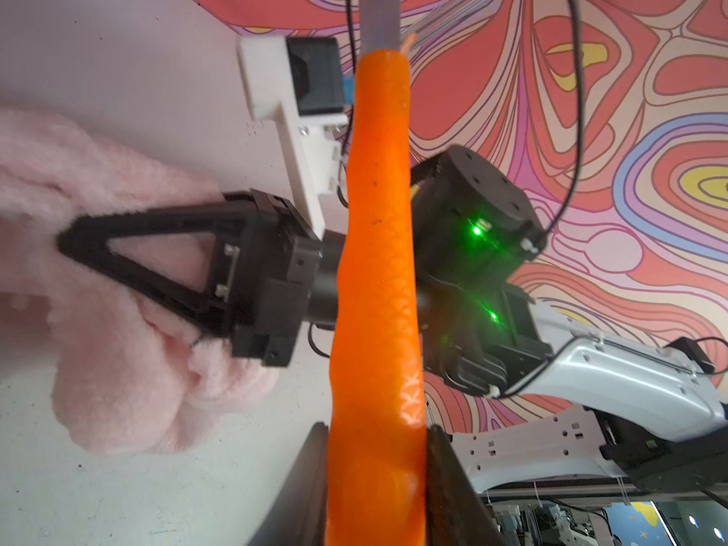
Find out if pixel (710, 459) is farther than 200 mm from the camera yes
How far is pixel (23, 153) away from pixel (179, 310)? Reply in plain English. It's about 79 mm.
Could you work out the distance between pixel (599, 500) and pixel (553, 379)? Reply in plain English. Estimated: 633 mm.
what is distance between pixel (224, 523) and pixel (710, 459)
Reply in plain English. About 432 mm.
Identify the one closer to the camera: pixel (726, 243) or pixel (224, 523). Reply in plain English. It's pixel (224, 523).
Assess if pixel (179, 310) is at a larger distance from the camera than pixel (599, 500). no
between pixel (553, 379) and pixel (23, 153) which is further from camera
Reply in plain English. Pixel (553, 379), it's more distant.
